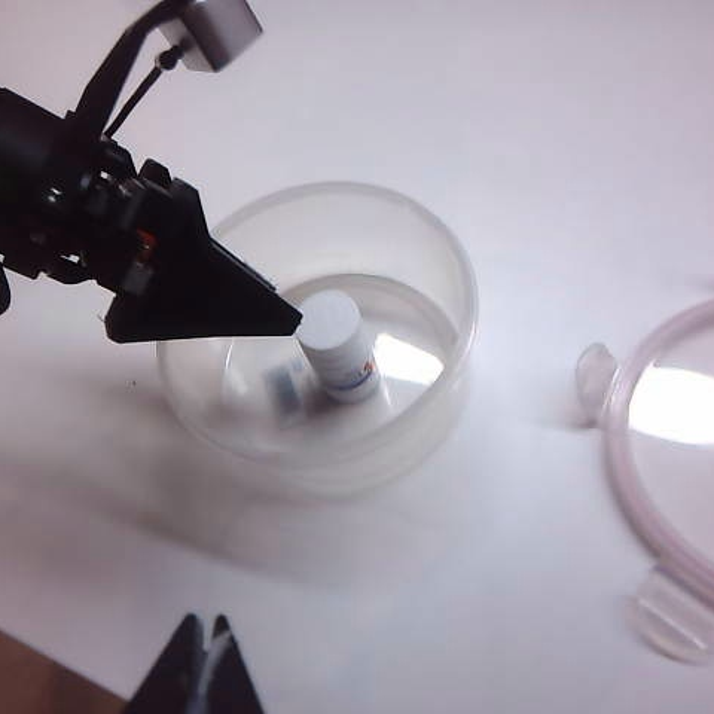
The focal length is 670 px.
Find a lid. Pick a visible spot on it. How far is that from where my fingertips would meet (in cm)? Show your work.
Where the fingertips would meet: pixel (201, 618), depth ≈ 9.6 cm
Lid: pixel (661, 405), depth ≈ 31.9 cm
Ahead = object depth − fingertip depth = 31.9 − 9.6 = 22.3 cm
Right of the fingertips ≈ 19.5 cm
Down from the fingertips ≈ -1.4 cm
Total distance = √(ahead² + right² + down²) = √(22.3² + 19.5² + (-1.4)²) = 29.7 cm
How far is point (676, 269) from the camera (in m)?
0.350
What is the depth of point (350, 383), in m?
0.349
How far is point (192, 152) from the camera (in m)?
0.504
